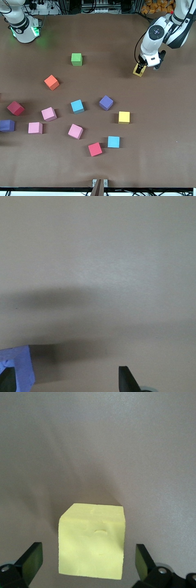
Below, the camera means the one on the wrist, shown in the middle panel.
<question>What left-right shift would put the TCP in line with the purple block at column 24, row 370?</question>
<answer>left by 0.066 meters</answer>
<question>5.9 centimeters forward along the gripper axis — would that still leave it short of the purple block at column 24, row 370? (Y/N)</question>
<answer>Y</answer>
